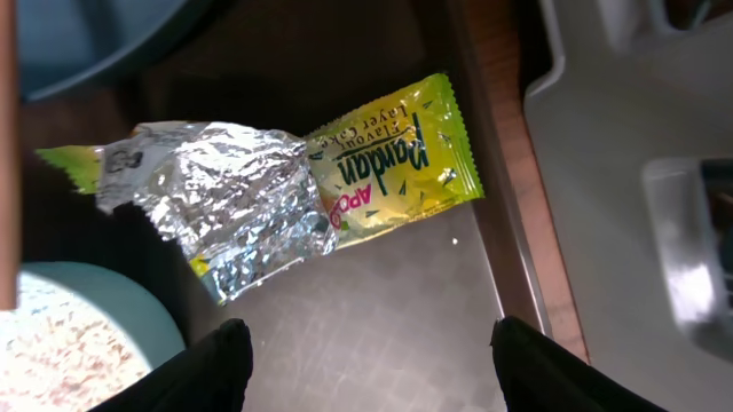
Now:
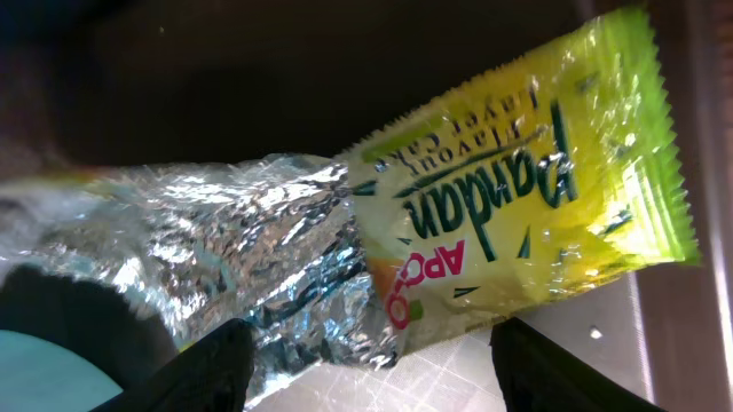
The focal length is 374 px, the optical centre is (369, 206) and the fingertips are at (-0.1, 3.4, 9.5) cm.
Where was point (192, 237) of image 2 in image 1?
[205, 187]
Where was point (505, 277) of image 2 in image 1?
[393, 205]
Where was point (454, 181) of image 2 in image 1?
[365, 153]
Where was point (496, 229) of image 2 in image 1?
[388, 179]
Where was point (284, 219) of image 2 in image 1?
[265, 177]
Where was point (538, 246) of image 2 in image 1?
[410, 189]
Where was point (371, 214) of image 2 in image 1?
[320, 170]
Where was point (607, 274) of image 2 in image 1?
[446, 204]
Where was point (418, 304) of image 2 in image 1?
[346, 223]
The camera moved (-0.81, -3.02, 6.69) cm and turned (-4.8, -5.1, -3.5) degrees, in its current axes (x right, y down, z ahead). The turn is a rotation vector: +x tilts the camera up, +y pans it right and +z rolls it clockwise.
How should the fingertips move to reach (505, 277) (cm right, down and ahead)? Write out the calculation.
Same point in image 1: (393, 205)
Lens distortion: small
With the camera's turn undone = (393, 205) rotated by (4.8, 5.1, 3.5) degrees = (428, 176)
Parallax in y = 176 - 277 = -101 px
Pixels from centre = 176 - 206 = -30 px
Depth = (focal length · move down - pixels from centre · move ahead) / parallax = (374 · (-3.02) - (-30) · 6.69) / (-101) = (-1129.48 - (-200.7)) / (-101) = -928.78 / (-101) = 9.2 cm
Right of the camera = (x - centre x) · depth / focal length = (505 - 369) · 9.2 / 374 = 3.3 cm
Down from the camera = (y - centre y) · depth / focal length = (277 - 206) · 9.2 / 374 = 1.7 cm
Offset = (right, down, depth) - fingertips = (3.3, 1.7, 9.2) - (-0.1, 3.4, 9.5) = (3.4, -1.7, -0.3) cm
Between the fingers? maybe
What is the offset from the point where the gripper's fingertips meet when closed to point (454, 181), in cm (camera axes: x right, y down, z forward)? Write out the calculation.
Same point in image 1: (365, 153)
Lens distortion: small
With the camera's turn undone = (365, 153) rotated by (4.8, 5.1, 3.5) degrees = (403, 121)
Parallax in y = 121 - 181 = -60 px
Pixels from centre = 121 - 206 = -85 px
Depth = (focal length · move down - pixels from centre · move ahead) / parallax = (374 · (-3.02) - (-85) · 6.69) / (-60) = (-1129.48 - (-568.65)) / (-60) = -560.83 / (-60) = 9.3 cm
Right of the camera = (x - centre x) · depth / focal length = (454 - 369) · 9.3 / 374 = 2.1 cm
Down from the camera = (y - centre y) · depth / focal length = (181 - 206) · 9.3 / 374 = -0.6 cm
Offset = (right, down, depth) - fingertips = (2.1, -0.6, 9.3) - (-0.1, 3.4, 9.5) = (2.2, -4.0, -0.2) cm
Between the fingers? no
